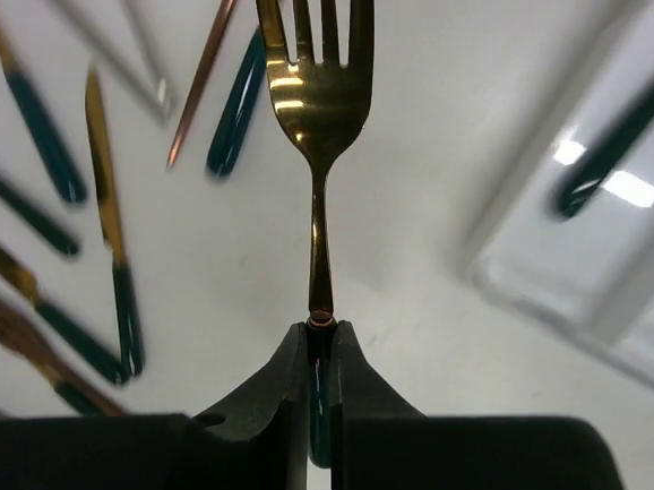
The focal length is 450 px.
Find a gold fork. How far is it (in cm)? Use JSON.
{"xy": [316, 103], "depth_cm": 11.6}
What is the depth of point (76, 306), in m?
0.30
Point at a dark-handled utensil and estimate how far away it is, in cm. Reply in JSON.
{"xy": [617, 130], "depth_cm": 21.7}
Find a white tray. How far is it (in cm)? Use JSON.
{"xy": [543, 299], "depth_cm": 25.0}
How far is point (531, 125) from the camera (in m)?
0.23
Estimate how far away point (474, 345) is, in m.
0.27
